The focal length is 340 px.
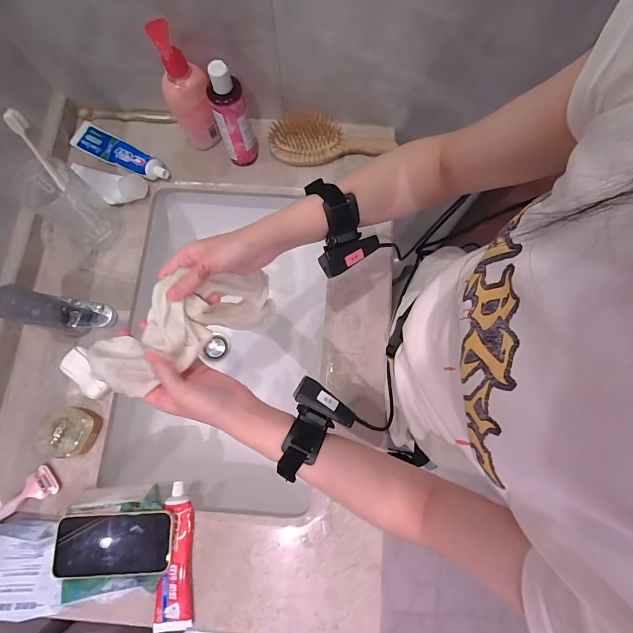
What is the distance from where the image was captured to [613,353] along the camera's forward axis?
0.157 meters

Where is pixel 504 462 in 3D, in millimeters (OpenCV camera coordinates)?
(120, 94, 215)

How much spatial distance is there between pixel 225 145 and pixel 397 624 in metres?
1.651

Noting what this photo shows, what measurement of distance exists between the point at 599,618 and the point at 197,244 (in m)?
0.393

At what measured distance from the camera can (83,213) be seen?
0.516 metres

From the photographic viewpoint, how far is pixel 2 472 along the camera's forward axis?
0.491 m

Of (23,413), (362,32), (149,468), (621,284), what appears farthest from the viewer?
(149,468)

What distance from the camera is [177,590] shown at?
43.4 centimetres

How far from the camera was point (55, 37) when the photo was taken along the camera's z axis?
0.504 meters

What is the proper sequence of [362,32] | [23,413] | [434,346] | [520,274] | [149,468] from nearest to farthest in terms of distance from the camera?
[520,274]
[434,346]
[362,32]
[23,413]
[149,468]

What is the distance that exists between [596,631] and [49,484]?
61.2 centimetres

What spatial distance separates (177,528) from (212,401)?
261 millimetres

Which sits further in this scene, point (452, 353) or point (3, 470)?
point (3, 470)

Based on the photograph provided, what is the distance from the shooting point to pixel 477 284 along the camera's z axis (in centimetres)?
26.5

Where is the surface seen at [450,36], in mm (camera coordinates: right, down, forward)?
(182, -380, 471)

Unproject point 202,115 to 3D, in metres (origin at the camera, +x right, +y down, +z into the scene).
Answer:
(-0.183, -0.324, 0.556)

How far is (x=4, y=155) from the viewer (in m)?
0.511

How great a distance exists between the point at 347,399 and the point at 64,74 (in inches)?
27.76

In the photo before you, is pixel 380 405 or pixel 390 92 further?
pixel 390 92

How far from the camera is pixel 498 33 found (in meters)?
0.464

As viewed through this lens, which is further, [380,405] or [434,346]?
[380,405]

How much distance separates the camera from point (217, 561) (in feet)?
1.492

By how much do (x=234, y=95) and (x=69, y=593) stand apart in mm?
686
